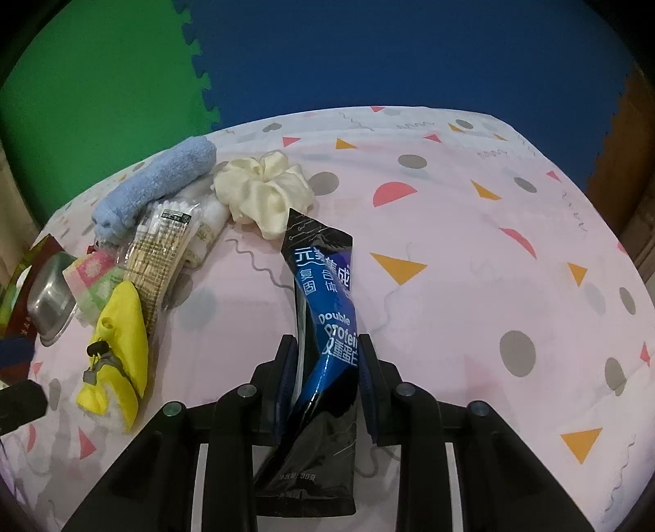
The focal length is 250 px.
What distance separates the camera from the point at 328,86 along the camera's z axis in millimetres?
334

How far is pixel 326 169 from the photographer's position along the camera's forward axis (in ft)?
0.773

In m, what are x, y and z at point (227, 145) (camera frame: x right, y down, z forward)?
(-0.146, -0.197, 0.316)

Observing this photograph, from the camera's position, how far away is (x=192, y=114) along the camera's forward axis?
0.352m

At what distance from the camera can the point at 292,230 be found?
0.479 feet

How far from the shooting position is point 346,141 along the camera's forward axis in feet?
0.903

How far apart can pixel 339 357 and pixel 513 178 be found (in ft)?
0.931

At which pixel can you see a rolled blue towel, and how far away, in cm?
(155, 188), 14.2 cm

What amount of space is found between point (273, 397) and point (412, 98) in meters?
0.476

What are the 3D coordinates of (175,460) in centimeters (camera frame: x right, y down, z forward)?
(-4.1, 4.9, 4.6)

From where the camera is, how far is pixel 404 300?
141mm

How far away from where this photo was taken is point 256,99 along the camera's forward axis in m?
0.346

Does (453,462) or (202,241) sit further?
(202,241)

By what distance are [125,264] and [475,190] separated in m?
0.301

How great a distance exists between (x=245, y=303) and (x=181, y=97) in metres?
0.446

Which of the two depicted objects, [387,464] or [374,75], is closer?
[387,464]

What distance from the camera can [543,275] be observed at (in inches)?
5.39

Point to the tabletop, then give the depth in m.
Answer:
[470,253], 0.156 m

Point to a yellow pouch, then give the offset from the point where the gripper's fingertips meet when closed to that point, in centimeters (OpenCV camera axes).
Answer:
(118, 340), offset (-11.9, -0.1, -2.5)

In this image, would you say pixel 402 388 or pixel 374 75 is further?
pixel 374 75

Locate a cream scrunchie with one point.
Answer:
[262, 192]
